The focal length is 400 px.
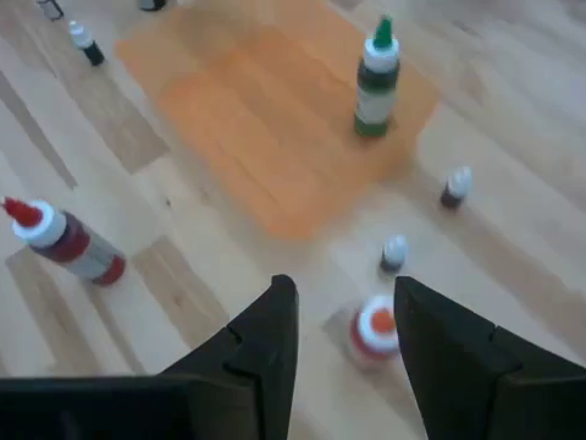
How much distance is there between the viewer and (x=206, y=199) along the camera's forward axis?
0.37 m

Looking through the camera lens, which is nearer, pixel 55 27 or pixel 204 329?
pixel 204 329

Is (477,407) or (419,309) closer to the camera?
(477,407)

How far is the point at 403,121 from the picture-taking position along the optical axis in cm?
39.3

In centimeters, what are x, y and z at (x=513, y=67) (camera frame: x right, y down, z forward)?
(23.6, -16.2, 41.3)

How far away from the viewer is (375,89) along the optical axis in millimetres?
327

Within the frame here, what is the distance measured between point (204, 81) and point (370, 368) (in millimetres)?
336

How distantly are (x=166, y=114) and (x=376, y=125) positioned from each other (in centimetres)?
21.8

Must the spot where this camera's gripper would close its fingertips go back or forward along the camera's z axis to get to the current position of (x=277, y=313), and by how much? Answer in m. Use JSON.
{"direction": "back", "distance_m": 0.027}

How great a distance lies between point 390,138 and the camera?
0.39 meters

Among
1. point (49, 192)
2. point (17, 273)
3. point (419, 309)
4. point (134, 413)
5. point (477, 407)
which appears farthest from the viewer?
point (49, 192)

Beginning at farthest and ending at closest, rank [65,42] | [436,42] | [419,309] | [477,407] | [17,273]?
[65,42]
[436,42]
[17,273]
[419,309]
[477,407]

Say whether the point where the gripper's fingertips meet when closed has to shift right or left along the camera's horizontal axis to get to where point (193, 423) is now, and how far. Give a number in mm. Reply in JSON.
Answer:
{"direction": "left", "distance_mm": 24}

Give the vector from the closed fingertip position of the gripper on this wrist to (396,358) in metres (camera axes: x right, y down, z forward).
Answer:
(0.064, 0.086, 0.190)

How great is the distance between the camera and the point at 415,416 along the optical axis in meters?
0.28

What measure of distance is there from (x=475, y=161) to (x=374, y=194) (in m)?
0.10

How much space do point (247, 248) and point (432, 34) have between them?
0.32m

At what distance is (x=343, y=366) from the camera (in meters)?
0.30

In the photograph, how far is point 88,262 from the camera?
0.30 m

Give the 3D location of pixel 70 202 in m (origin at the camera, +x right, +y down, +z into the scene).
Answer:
(-0.211, -0.017, 0.384)

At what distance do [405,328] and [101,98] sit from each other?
1.466ft

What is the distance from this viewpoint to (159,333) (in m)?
0.32

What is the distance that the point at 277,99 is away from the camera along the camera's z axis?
418mm

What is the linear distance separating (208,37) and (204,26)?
0.02 meters

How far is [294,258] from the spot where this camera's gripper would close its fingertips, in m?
0.23

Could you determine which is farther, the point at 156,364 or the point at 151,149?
the point at 151,149

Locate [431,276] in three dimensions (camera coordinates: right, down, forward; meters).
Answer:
(0.115, 0.047, 0.324)
